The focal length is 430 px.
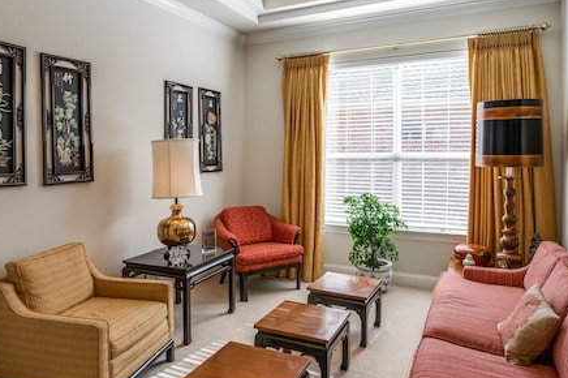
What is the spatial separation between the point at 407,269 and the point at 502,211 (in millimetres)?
1149

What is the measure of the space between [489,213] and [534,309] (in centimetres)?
212

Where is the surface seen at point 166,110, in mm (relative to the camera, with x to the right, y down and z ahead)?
(-1142, -765, 4064)

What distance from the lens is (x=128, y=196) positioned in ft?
12.2

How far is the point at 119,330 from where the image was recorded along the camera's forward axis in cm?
240

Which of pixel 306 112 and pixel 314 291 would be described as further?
pixel 306 112

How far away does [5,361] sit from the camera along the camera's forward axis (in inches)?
92.8

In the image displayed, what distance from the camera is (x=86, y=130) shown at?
3251 millimetres

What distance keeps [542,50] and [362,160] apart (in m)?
2.01

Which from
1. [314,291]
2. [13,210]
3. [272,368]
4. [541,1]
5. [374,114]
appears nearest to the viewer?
[272,368]

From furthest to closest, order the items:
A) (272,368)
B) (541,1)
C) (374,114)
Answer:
(374,114) > (541,1) > (272,368)

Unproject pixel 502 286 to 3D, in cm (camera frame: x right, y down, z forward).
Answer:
(161, 71, 323)

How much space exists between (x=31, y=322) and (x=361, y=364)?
2048 mm

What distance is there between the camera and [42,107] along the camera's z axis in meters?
2.91

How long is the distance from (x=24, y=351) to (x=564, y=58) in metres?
4.61

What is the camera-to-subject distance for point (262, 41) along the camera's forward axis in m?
5.19

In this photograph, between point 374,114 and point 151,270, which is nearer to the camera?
point 151,270

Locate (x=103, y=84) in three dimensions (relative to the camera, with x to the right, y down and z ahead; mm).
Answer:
(-1469, -855, 3396)

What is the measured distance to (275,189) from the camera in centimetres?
525

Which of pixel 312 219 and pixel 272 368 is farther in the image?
pixel 312 219

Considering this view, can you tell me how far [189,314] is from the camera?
127 inches

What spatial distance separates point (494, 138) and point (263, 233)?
2.51m

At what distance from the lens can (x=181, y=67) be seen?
14.0ft
